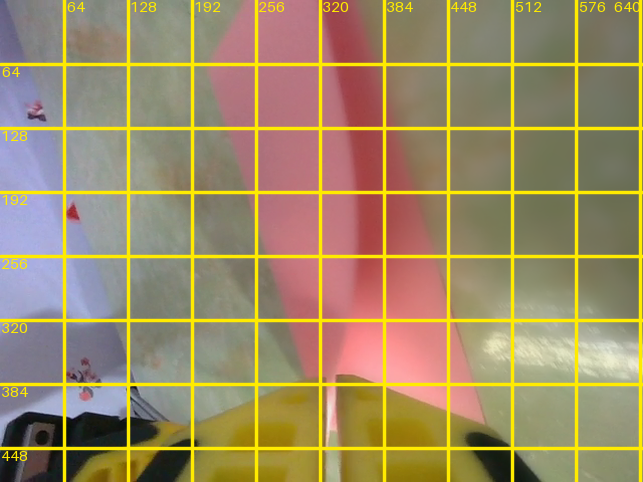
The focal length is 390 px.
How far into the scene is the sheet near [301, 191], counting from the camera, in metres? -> 0.173 m.
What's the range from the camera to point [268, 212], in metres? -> 0.197 m.
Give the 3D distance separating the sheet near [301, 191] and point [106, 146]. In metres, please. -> 0.297 m.
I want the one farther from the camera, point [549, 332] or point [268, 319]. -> Point [268, 319].
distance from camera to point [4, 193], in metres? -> 0.606 m.
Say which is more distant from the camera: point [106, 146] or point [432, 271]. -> Point [106, 146].
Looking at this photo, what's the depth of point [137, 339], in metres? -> 0.519 m.
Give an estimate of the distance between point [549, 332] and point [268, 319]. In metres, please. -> 0.154 m.
